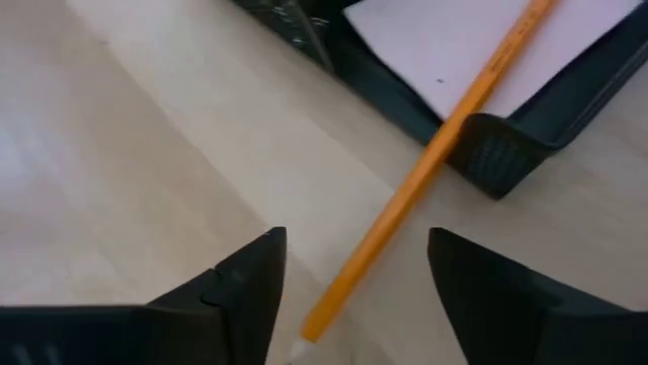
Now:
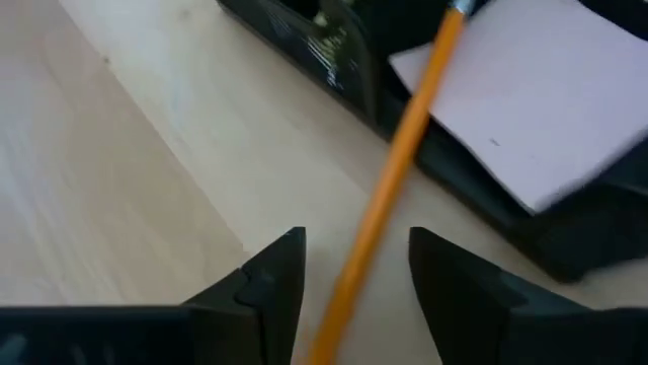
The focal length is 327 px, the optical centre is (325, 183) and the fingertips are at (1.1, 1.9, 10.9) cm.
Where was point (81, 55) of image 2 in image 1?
[81, 38]
